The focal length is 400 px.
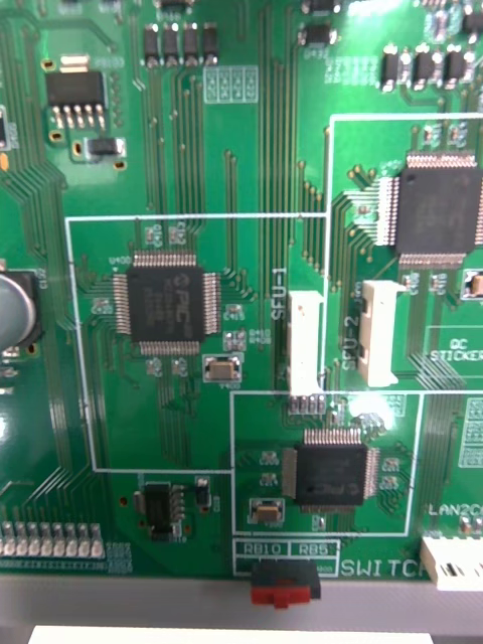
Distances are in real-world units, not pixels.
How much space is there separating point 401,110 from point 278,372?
35 mm

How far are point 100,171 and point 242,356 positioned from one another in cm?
2.9

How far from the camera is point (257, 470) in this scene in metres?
0.06

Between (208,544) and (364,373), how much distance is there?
36 mm

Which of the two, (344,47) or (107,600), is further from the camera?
(107,600)

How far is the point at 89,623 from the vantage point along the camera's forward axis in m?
0.07

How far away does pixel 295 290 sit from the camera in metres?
0.05

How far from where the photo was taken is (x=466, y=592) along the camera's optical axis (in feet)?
0.20

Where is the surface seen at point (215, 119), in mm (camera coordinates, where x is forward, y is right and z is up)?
(46, -2, 24)

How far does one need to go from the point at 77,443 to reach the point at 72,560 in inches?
0.84

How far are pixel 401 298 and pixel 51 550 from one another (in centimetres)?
6.5

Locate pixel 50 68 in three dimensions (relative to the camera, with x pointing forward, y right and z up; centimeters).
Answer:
(4.5, -2.1, 2.9)

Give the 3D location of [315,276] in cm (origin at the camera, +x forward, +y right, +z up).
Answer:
(5.0, 1.0, 0.6)

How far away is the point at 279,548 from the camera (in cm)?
6.0

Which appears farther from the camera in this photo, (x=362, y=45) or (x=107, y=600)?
(x=107, y=600)

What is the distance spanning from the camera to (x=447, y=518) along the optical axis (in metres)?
0.06

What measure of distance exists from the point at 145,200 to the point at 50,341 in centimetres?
2.3

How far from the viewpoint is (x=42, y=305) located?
52mm

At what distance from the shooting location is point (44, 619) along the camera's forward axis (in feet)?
0.21

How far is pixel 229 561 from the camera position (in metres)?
0.06
